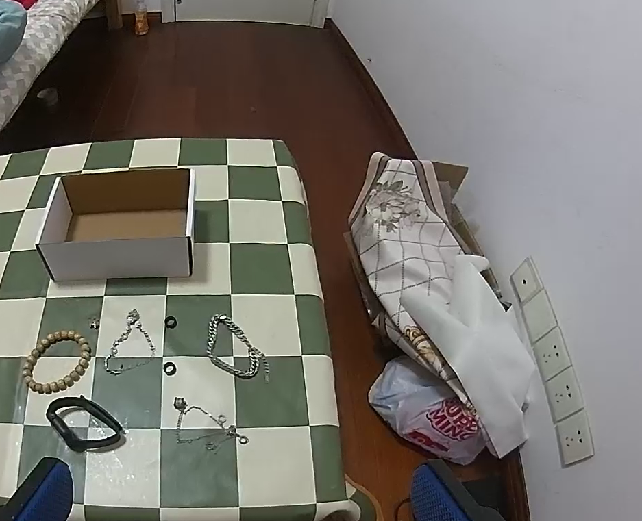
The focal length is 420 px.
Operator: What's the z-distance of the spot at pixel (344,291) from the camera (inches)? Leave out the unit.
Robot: 43.5
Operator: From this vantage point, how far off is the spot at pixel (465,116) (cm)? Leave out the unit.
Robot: 112.5
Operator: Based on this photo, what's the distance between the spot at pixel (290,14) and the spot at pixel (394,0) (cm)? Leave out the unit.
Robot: 98.7
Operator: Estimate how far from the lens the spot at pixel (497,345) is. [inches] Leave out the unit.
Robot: 28.6
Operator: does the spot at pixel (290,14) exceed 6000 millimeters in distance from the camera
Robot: no
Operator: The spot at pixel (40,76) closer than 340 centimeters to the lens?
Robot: yes
